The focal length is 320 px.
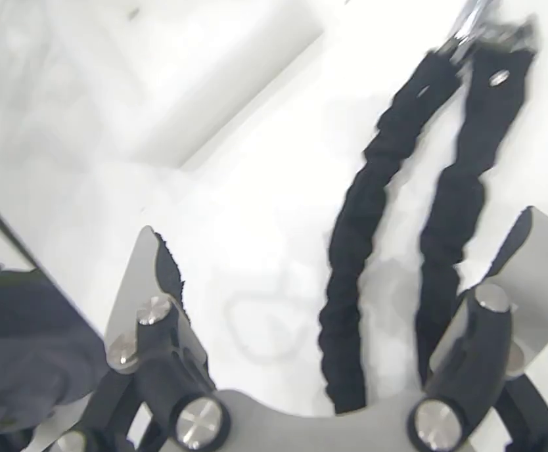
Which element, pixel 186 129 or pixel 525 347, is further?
pixel 186 129

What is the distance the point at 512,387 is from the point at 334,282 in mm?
126

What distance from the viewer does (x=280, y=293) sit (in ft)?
0.755

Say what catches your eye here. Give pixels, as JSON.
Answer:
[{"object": "chain", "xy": [462, 195]}]

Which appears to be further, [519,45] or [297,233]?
[297,233]

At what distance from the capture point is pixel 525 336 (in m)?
0.072

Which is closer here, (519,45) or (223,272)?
(519,45)

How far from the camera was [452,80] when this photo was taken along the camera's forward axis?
0.161m

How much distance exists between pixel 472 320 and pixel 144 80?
0.917 feet

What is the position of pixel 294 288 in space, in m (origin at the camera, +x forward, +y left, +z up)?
(0.225, -0.015, -0.044)

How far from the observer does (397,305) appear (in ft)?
0.643

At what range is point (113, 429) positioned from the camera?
82 millimetres

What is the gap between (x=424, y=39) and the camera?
17.9 cm

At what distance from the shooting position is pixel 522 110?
158mm

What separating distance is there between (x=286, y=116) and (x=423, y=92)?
9.3 cm

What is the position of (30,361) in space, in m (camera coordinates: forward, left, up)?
(0.777, 0.552, -0.308)

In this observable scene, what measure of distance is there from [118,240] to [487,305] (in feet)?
0.962

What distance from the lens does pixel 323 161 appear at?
0.211m
